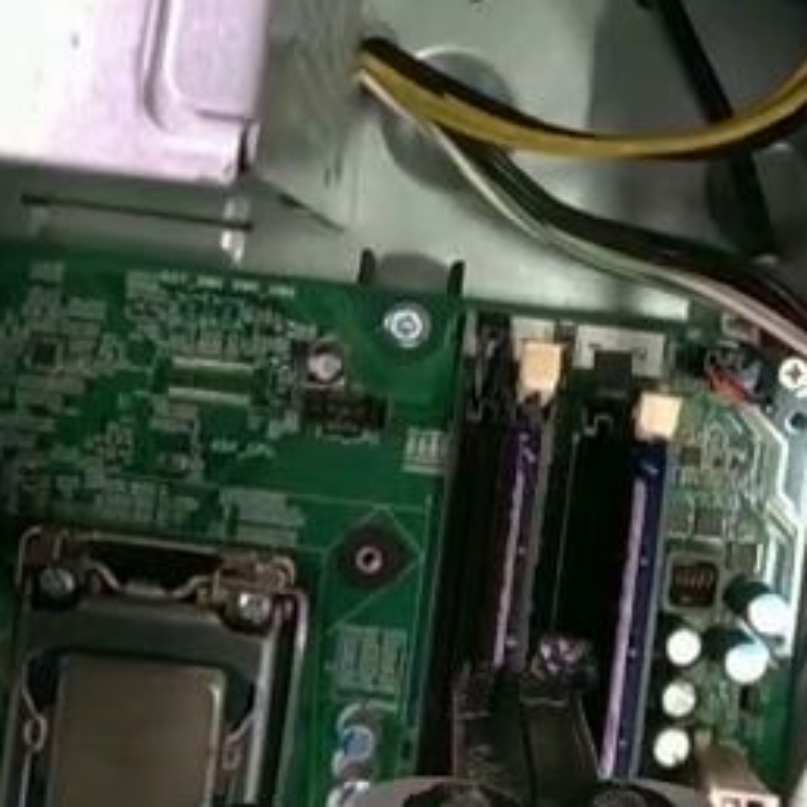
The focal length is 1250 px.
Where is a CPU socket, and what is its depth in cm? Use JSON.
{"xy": [154, 649], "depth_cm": 22.2}
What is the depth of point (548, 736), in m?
0.128
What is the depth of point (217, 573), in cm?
22.4
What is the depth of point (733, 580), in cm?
23.0
